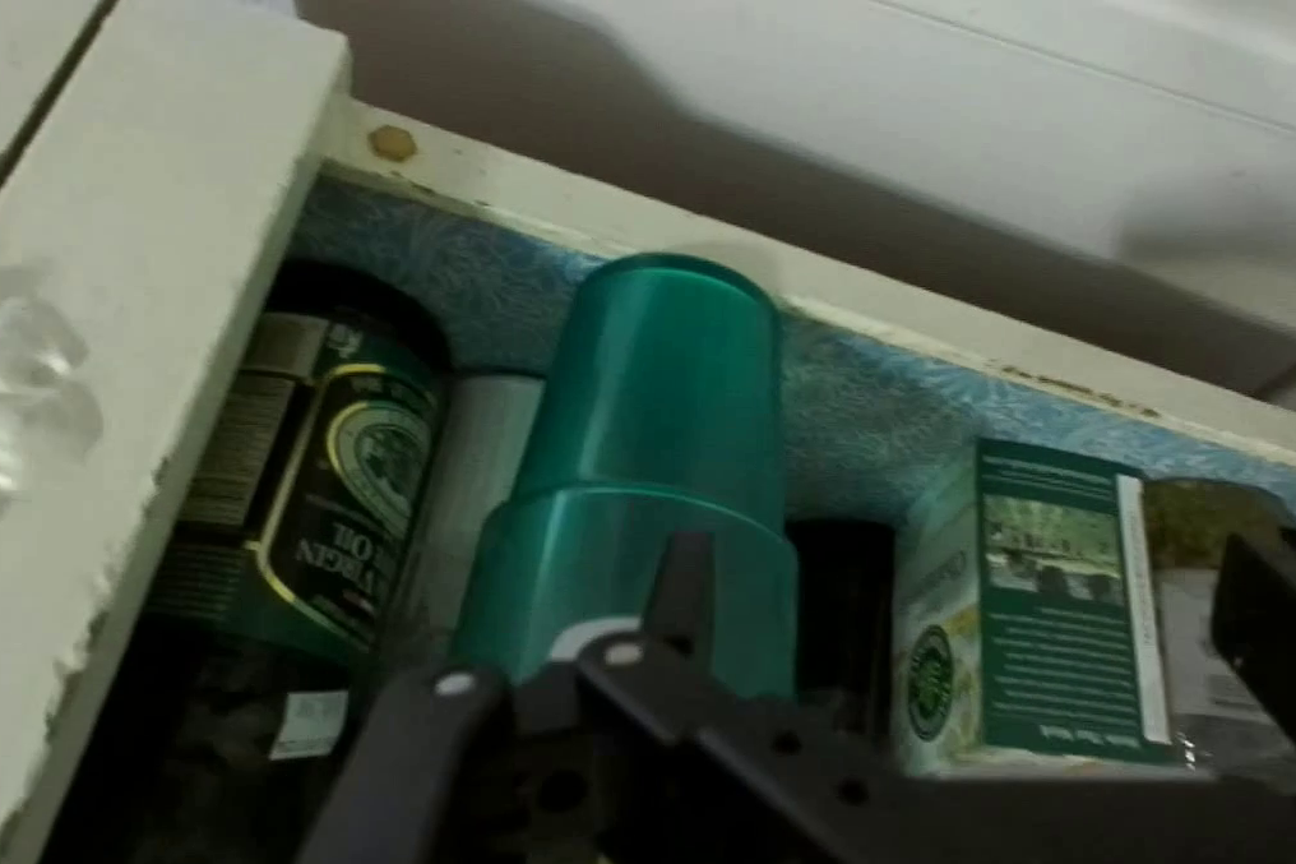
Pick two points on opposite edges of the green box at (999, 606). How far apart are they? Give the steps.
Actual span ~ 9.7 cm
Opposite edges: (894, 606), (1155, 606)
Span in pixels = 1155 - 894 = 261 px
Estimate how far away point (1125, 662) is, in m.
0.32
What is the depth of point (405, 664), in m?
0.27
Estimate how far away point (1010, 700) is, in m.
0.30
